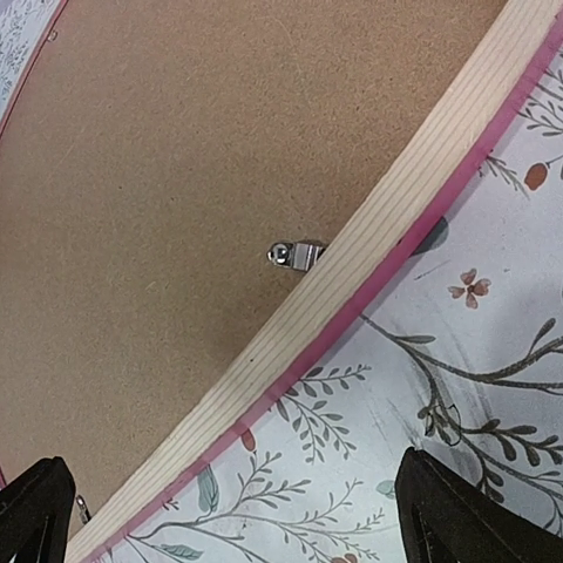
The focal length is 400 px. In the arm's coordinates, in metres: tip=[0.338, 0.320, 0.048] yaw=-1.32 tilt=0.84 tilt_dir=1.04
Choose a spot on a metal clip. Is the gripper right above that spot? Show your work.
Metal clip: at (299, 255)
Spot straight below the gripper: (307, 444)
Gap right in the image ≈ 0.006 m
Gap up in the image ≈ 0.060 m
Image right, in the arm's axes = (cos(yaw), sin(yaw)) = (cos(-1.32), sin(-1.32)) = (0.248, -0.969)
Image up, in the arm's axes = (-sin(yaw), cos(yaw)) = (0.969, 0.248)
Move = gap right · image right + gap up · image up = 0.006 · (0.248, -0.969) + 0.060 · (0.969, 0.248) = (0.060, 0.009) m
Goal = tip + move = (0.338, 0.320) + (0.060, 0.009) = (0.398, 0.329) m
Distance to move = √(0.060² + 0.009²) = 0.061 m
Lined up (within 0.02 m)? 0.061 ≥ 0.02, so no
